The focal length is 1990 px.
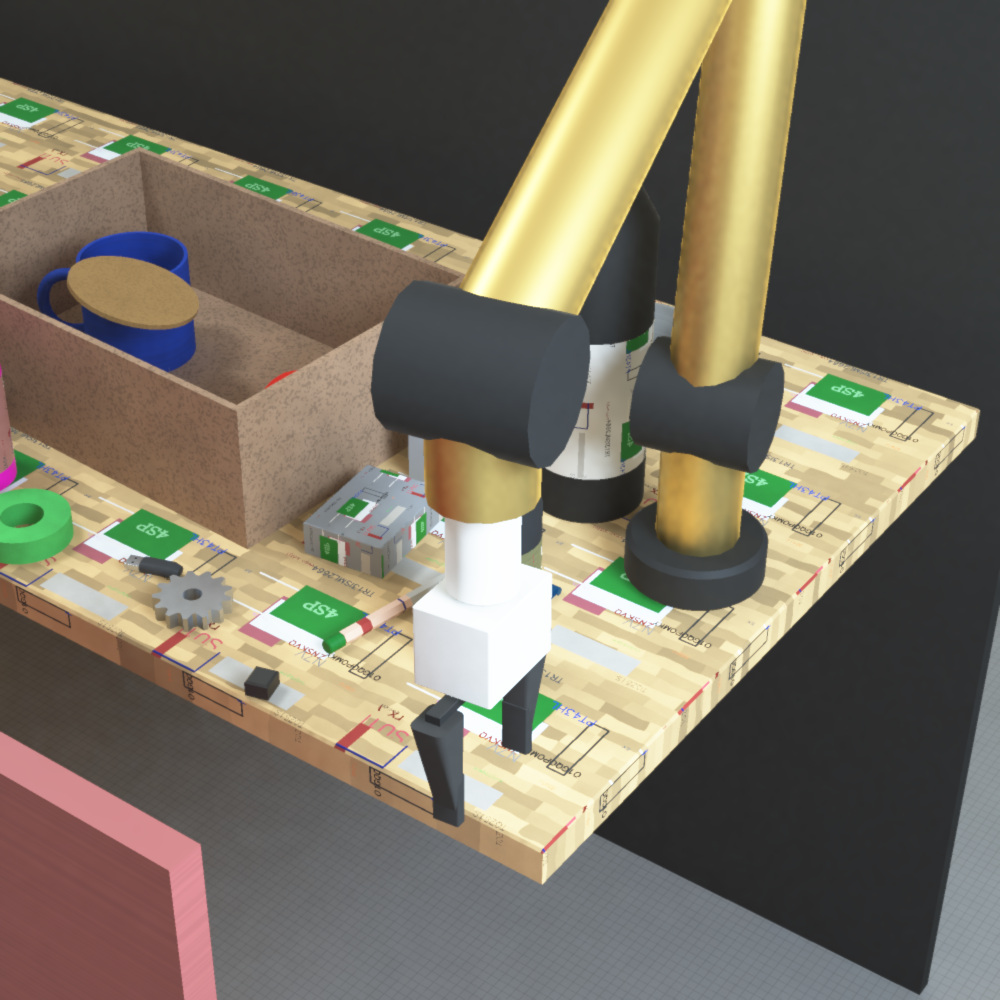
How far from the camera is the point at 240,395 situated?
5.380ft

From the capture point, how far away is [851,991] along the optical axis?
2.15 metres

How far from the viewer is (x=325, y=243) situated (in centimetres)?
165.1

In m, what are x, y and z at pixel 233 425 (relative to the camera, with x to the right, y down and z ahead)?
(-0.189, -0.053, 1.409)

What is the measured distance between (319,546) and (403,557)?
6.2cm

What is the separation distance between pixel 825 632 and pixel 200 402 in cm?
80.4

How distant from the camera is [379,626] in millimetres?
1393

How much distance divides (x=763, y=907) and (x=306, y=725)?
106.1 centimetres

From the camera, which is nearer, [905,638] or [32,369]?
[32,369]

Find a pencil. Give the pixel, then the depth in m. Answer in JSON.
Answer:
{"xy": [378, 617], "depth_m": 1.386}

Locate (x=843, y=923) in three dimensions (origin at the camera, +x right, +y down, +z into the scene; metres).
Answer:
(0.374, 0.461, 2.163)

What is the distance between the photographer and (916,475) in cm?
156.1

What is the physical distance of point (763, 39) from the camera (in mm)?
1222

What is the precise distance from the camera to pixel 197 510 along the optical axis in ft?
4.88

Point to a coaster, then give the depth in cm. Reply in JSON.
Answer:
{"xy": [132, 292], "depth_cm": 157.5}

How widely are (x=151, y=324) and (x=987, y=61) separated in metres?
0.70

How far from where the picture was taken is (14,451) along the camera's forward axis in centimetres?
157.3

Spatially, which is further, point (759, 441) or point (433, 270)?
point (433, 270)

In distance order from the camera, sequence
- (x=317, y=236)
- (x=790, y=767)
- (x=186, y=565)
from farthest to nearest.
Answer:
(x=790, y=767) > (x=317, y=236) > (x=186, y=565)
